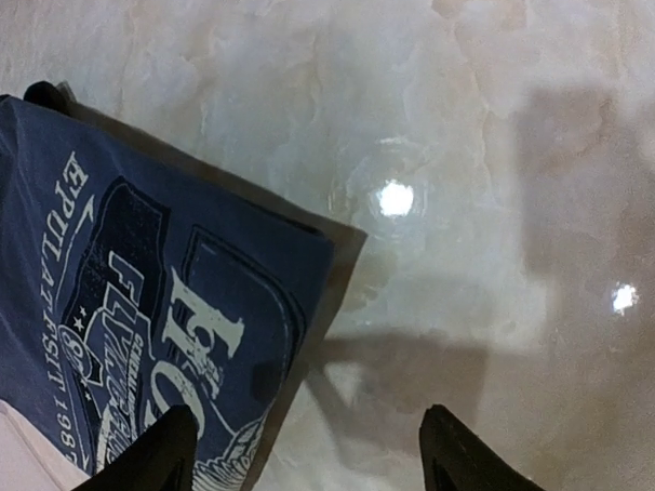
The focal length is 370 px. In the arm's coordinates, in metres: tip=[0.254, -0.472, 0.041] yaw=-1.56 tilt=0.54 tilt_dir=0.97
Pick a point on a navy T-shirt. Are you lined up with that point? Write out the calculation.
Navy T-shirt: at (139, 292)
Spot straight below the gripper: (354, 371)
Error right in the picture ≈ -0.090 m
Error up in the picture ≈ 0.021 m
Picture right, in the arm's axes = (cos(yaw), sin(yaw)) = (cos(-1.56), sin(-1.56)) = (0.011, -1.000)
Picture up, in the arm's axes = (-sin(yaw), cos(yaw)) = (1.000, 0.011)
Move = error right × picture right + error up × picture up = -0.090 × (0.011, -1.000) + 0.021 × (1.000, 0.011) = (0.020, 0.090) m
Target = tip + move = (0.254, -0.472) + (0.020, 0.090) = (0.274, -0.382) m
Distance to move = √(0.020² + 0.090²) = 0.092 m
Lined up (within 0.02 m)? 0.092 ≥ 0.02, so no
